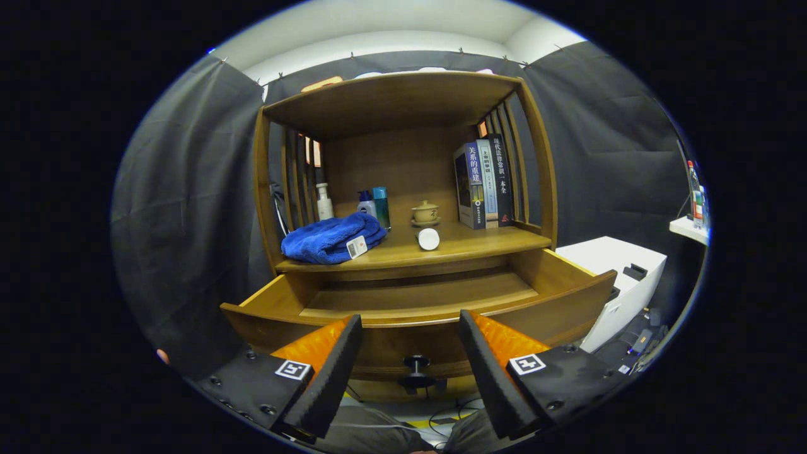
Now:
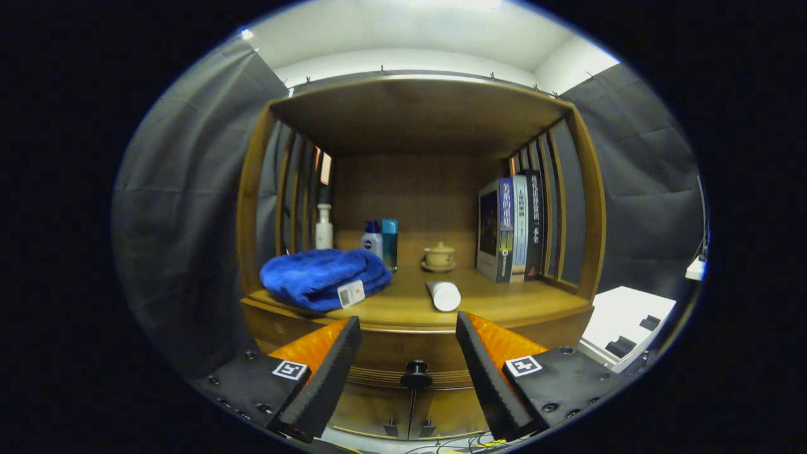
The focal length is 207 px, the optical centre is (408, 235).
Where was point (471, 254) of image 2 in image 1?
[454, 209]
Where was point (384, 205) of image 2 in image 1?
[372, 176]
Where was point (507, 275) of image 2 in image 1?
[482, 222]
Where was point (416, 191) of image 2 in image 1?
[398, 161]
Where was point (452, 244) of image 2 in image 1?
[436, 201]
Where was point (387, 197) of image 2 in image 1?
[374, 169]
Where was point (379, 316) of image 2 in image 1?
[379, 260]
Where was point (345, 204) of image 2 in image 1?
[339, 180]
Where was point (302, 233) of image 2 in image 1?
[307, 211]
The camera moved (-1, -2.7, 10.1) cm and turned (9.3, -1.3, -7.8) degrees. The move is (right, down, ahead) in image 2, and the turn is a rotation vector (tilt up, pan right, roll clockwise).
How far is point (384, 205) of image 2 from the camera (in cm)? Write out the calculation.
Match in image 1: (372, 176)
Lens distortion: too large to triangulate
Depth ≈ 60.5 cm
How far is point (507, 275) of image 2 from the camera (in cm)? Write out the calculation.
Match in image 1: (482, 222)
Lens distortion: too large to triangulate
Depth ≈ 40.6 cm
